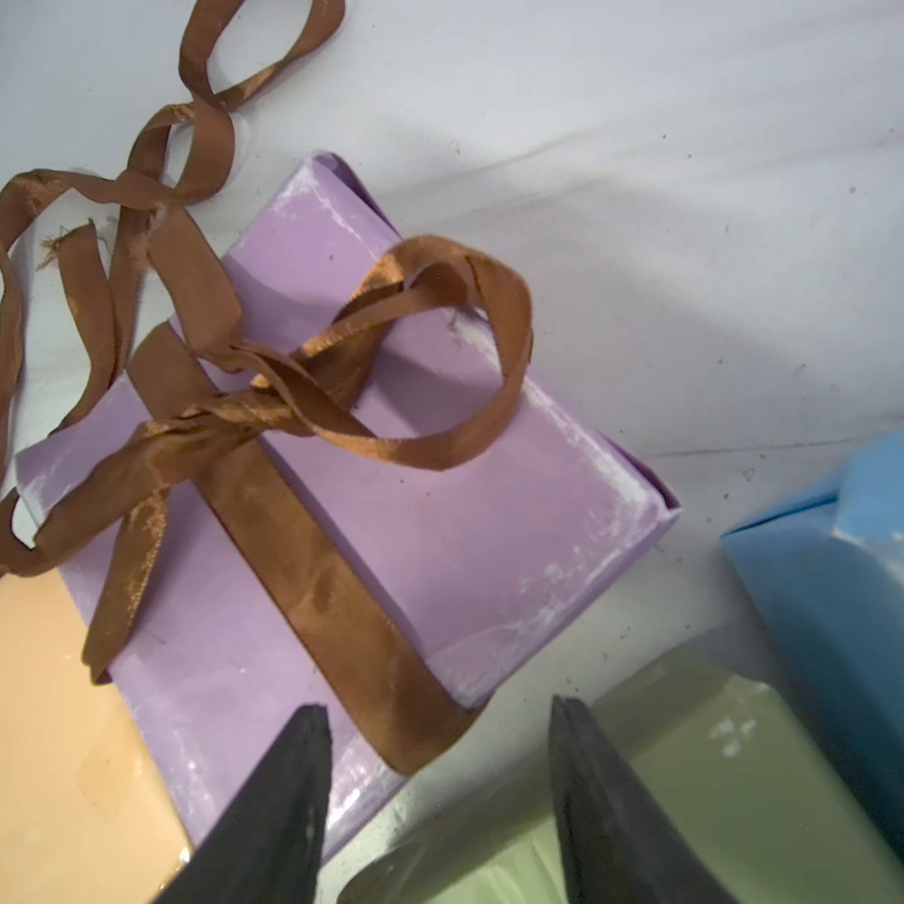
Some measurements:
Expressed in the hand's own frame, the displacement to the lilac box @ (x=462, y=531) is 6mm right, 20mm up and 32mm forward.
